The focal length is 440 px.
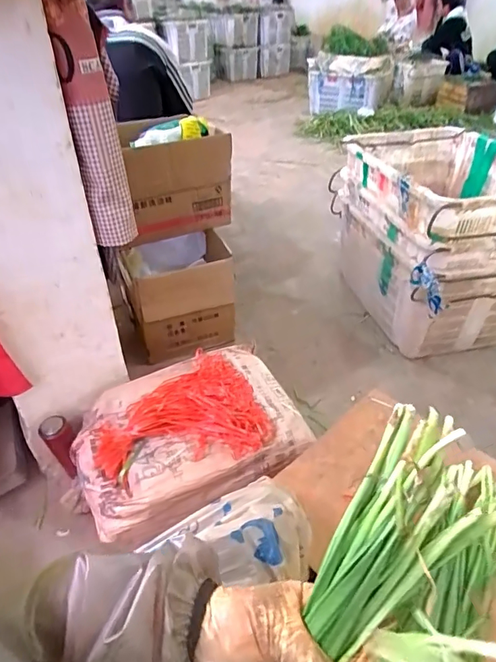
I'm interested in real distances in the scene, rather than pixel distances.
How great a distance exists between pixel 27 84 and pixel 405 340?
1226 millimetres

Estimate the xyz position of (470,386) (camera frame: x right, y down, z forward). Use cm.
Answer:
(73.4, 18.4, 146.3)

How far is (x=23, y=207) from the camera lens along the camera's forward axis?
31.07 inches

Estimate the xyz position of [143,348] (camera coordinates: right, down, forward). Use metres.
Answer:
(-0.342, 0.059, 1.454)

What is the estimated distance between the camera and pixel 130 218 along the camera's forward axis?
908mm

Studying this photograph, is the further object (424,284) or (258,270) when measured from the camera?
(258,270)

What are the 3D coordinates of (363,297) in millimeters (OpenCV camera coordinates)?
(448, -129, 1714)

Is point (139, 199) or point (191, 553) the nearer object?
point (191, 553)

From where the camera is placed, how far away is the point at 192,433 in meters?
0.97

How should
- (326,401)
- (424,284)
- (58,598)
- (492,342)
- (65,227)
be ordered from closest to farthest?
(58,598), (65,227), (424,284), (326,401), (492,342)

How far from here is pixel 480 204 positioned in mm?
1094

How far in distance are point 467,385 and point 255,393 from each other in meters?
0.82

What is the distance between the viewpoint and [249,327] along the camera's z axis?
1.71 m

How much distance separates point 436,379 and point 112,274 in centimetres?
111.6

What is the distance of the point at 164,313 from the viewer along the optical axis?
1.34 metres

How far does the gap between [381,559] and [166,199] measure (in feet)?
4.28

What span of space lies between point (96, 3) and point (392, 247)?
1277 mm

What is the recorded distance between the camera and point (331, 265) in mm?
1984

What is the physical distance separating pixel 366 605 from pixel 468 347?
1.39 metres

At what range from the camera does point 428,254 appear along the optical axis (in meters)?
1.18

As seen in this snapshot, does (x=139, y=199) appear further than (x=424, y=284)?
Yes

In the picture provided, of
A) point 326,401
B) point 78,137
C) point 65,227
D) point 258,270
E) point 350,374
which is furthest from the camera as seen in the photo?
point 258,270

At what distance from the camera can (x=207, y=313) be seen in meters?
1.44
